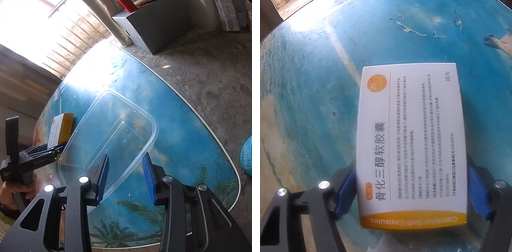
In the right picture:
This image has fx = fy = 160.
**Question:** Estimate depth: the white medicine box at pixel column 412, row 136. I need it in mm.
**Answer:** Roughly 97 millimeters

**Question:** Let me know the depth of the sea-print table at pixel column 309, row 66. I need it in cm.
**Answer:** Roughly 16.9 centimeters

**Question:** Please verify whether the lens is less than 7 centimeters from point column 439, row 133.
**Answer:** No

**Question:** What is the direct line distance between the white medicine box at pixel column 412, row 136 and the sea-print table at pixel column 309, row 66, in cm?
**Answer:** Roughly 15.5 centimeters

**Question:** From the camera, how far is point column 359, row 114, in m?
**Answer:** Roughly 0.110 meters

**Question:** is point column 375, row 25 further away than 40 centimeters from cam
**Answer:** No

